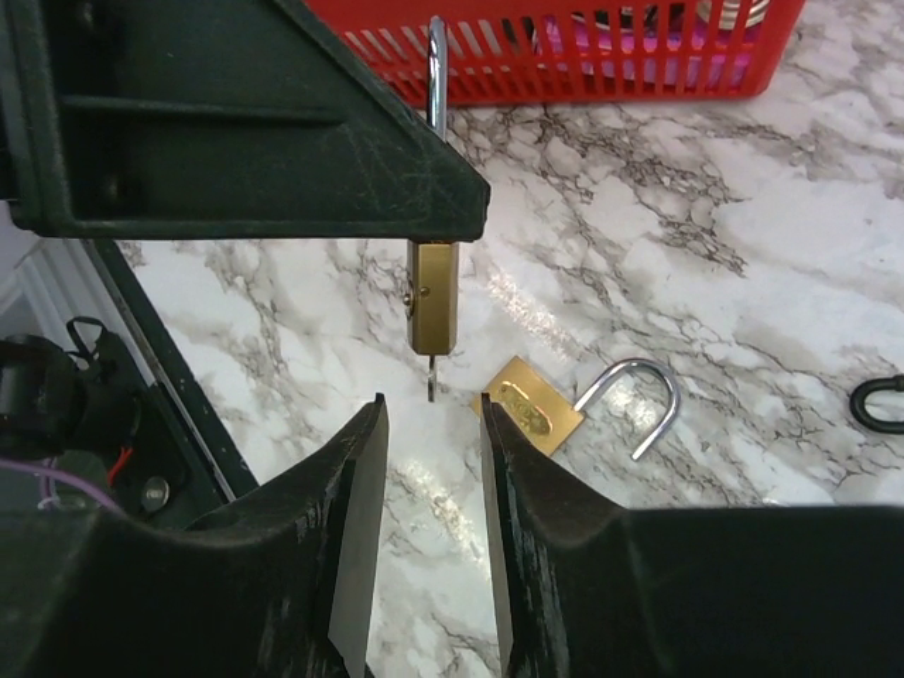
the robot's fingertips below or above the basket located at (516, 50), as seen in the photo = below
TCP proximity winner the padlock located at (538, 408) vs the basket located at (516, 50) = padlock
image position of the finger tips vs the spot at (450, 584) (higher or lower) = higher
